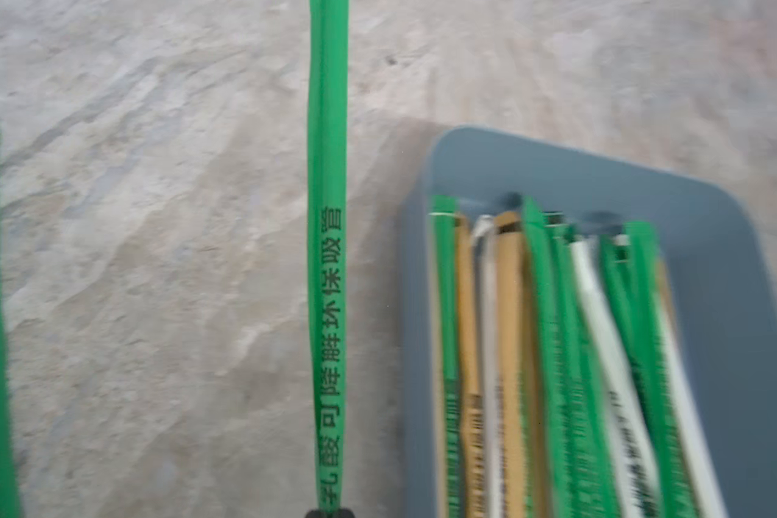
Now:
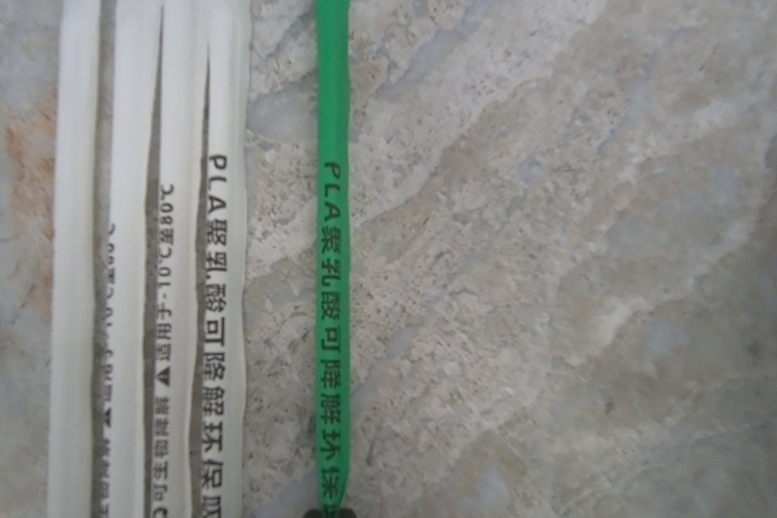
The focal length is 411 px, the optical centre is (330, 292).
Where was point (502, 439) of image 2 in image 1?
[172, 436]
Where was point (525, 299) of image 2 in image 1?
[183, 339]
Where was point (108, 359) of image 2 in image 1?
out of view
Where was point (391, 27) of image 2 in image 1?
[73, 168]
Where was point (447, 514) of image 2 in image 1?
[132, 498]
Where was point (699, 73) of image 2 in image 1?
[292, 178]
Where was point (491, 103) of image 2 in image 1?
[152, 212]
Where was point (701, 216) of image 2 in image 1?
[299, 266]
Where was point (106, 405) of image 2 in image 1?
out of view
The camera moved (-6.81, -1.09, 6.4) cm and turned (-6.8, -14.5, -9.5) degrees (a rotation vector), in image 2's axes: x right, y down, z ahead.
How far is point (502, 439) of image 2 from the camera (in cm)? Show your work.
Match in image 1: (172, 436)
Lens distortion: small, but non-square pixels can throw off triangulation
Depth ≈ 10.4 cm
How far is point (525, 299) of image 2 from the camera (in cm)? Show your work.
Match in image 1: (183, 339)
Lens distortion: small
Corrected for the turn = (183, 339) rotated by (6.8, 14.5, 9.5) degrees = (291, 274)
Shift in x = 291 - 525 = -234 px
Pixels from centre = 291 - 330 = -39 px
Depth = (focal length · move right - pixels from centre · move ahead) / shift = (411 · (-6.81) - (-39) · 6.4) / (-234) = (-2798.91 - (-249.6)) / (-234) = -2549.31 / (-234) = 10.9 cm
